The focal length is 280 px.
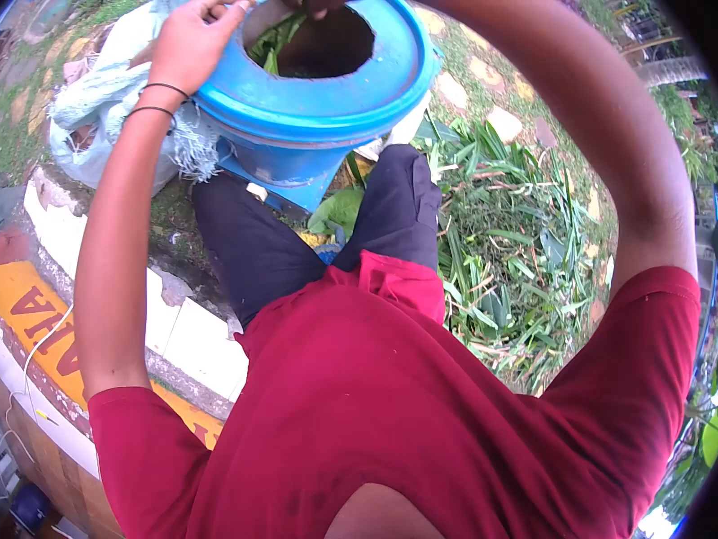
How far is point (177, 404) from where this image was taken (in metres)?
0.781

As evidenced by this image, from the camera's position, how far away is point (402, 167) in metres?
0.567

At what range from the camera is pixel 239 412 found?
0.241 m

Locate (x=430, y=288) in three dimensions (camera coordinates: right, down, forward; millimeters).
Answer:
(128, 34, 480)

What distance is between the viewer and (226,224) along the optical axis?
1.524 ft

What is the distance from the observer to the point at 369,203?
0.597 meters

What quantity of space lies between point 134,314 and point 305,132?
9.29 inches

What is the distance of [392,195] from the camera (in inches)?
21.84

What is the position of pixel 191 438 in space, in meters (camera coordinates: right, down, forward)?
(-0.165, 0.172, 0.202)

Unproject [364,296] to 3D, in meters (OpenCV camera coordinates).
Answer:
(0.009, 0.040, 0.413)

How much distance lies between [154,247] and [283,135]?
94.0 centimetres

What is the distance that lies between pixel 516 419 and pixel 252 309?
0.454 m

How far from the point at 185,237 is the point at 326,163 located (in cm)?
74.6

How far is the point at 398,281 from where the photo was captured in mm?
484

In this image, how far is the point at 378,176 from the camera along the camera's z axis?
1.950ft

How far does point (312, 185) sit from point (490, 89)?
1273 millimetres

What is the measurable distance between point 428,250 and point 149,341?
1.022 m

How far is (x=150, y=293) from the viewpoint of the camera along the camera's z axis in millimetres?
758
